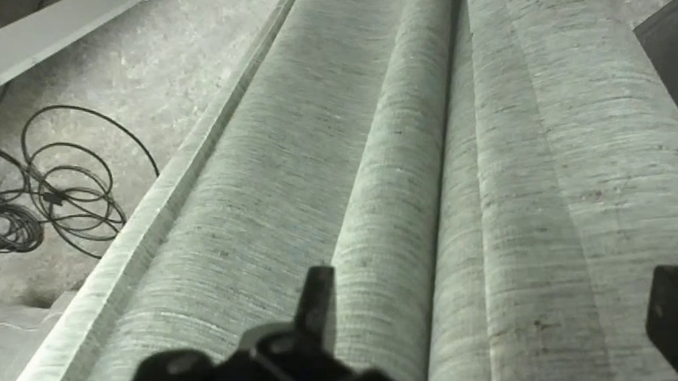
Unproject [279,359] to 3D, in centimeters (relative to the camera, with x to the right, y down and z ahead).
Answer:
(-1.1, 3.2, 11.0)

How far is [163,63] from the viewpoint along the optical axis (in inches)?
56.65

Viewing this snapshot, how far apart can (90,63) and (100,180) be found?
33.6 cm

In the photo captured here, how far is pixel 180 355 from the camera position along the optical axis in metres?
0.110

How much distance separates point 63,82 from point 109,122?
0.139 meters

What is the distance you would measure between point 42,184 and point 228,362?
1751mm

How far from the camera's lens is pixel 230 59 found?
1.411m

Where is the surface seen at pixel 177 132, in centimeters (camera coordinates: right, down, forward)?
(-41.2, -14.9, 153.3)

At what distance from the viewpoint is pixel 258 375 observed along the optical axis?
0.111m

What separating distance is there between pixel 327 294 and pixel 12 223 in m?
1.874

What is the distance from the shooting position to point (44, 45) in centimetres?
88.7

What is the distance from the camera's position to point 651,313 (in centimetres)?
15.3

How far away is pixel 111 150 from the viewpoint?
5.215 ft

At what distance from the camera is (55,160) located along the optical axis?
1630mm

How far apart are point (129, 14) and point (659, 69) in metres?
1.207

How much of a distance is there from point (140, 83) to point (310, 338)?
146.6 cm

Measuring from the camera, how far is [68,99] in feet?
5.016

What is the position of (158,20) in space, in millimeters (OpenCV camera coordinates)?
(-412, -390, 1385)
